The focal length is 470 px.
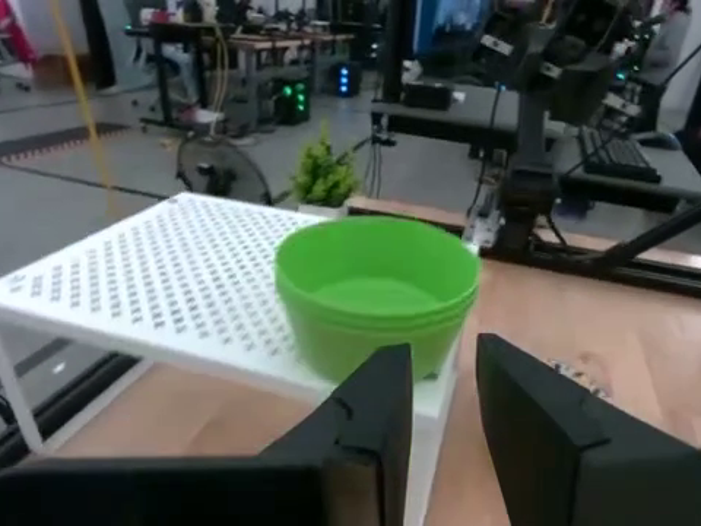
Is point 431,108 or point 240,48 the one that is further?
point 240,48

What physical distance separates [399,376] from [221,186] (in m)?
2.828

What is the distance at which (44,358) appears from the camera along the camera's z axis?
5.896ft

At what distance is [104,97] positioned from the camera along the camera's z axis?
500.0 centimetres

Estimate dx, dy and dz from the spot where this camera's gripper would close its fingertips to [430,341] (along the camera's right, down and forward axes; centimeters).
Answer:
(2.1, 2.0, 13.4)

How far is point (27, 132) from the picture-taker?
4.136 metres

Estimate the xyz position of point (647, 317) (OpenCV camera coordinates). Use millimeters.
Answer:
(419, 77, 626)

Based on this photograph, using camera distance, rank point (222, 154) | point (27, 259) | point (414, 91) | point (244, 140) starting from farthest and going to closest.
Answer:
point (244, 140), point (222, 154), point (27, 259), point (414, 91)

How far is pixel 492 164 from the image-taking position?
1.083m

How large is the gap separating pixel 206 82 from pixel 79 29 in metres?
1.517

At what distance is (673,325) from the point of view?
0.608m

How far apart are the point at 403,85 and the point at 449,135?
0.533 feet

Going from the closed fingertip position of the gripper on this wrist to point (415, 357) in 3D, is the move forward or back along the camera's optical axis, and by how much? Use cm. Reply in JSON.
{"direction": "forward", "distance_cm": 13.8}

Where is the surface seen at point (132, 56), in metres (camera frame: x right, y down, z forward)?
(-2.106, -2.008, 4.793)

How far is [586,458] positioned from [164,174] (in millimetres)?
3689

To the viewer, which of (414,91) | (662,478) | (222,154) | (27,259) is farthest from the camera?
(222,154)

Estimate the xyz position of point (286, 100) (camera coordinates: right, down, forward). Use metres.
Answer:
(-0.628, -1.643, 4.855)

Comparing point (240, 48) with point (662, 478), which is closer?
point (662, 478)

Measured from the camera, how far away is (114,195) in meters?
3.147

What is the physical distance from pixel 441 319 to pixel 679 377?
1.473 feet

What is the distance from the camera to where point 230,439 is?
435mm

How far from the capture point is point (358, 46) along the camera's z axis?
5.597 m

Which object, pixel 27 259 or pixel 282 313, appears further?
pixel 27 259

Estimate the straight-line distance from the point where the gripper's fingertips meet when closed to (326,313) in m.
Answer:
0.135

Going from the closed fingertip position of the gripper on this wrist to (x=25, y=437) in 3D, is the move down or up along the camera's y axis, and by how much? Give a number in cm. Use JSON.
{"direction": "down", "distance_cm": 12.1}

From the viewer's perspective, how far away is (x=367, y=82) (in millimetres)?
5766

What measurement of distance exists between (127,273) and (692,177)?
114.2cm
